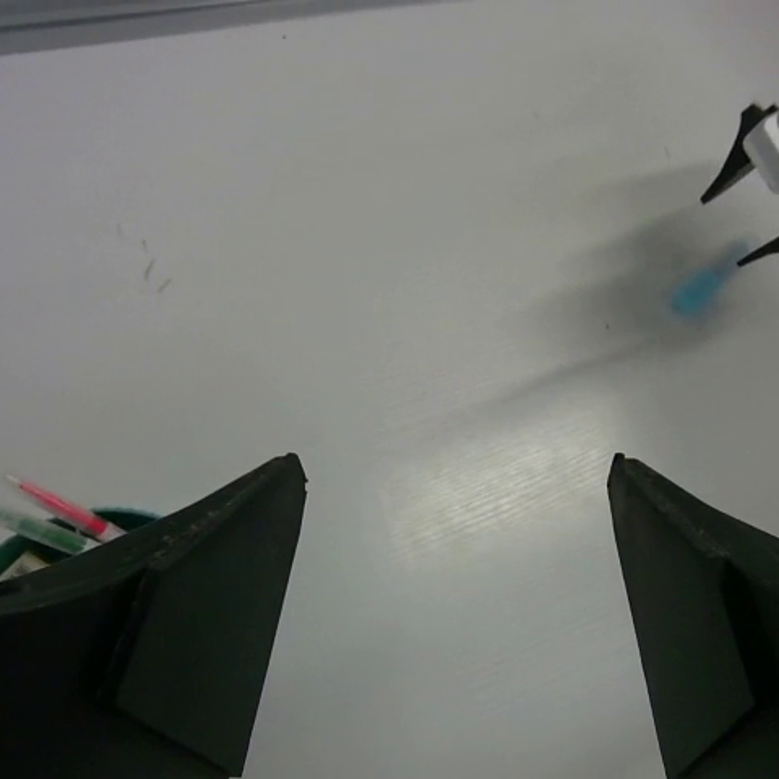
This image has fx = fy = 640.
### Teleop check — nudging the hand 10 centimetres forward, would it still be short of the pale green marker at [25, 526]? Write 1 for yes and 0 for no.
0

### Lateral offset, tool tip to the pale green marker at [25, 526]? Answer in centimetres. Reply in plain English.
About 21.5 centimetres to the left, I think.

